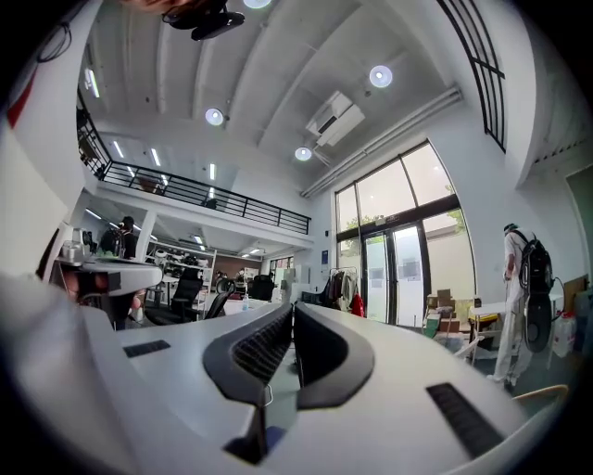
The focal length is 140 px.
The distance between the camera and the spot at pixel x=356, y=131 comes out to three hundred ninety-two centimetres.
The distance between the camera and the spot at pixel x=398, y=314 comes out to two hundred fifty-five centimetres.
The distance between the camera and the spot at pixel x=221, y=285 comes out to one hundred nineteen centimetres.
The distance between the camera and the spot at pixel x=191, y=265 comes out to three hundred thirty-six centimetres.
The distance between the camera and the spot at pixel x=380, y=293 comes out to three hundred ten centimetres.
